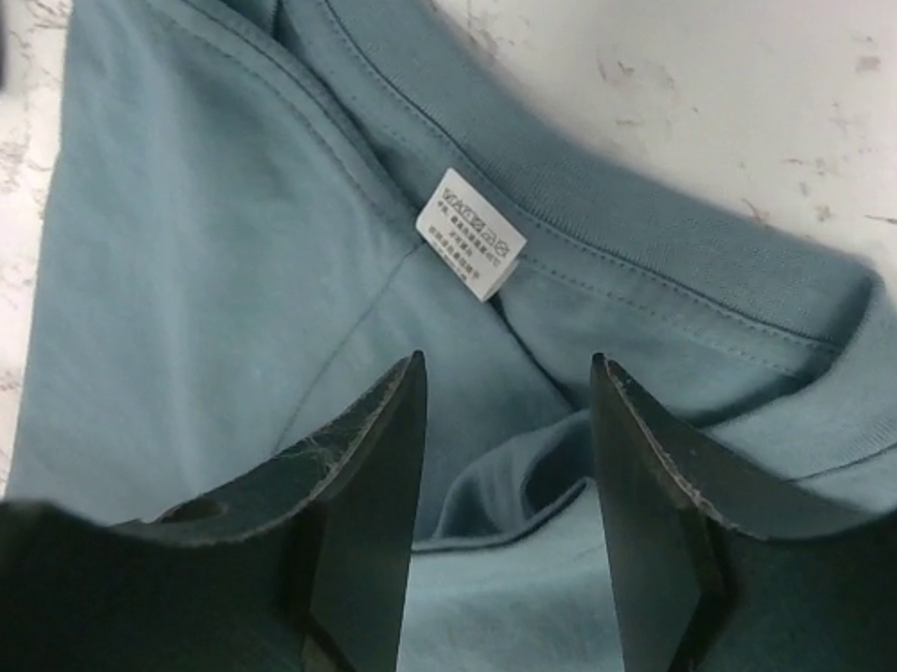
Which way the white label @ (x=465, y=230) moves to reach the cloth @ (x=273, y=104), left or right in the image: left.
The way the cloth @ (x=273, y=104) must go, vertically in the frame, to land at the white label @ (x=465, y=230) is down.
